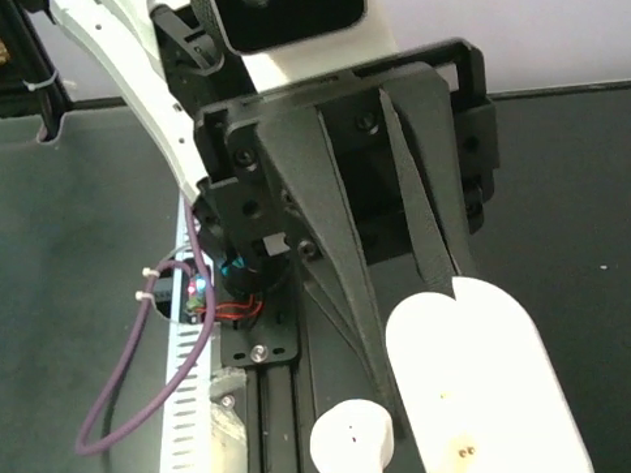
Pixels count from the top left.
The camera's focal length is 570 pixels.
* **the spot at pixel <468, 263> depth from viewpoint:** 15.1 centimetres
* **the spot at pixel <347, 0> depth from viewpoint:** 15.4 centimetres
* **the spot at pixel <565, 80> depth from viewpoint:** 80.5 centimetres
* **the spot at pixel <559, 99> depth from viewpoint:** 72.1 centimetres
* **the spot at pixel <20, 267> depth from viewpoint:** 60.5 centimetres
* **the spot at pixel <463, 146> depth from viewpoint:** 19.8 centimetres
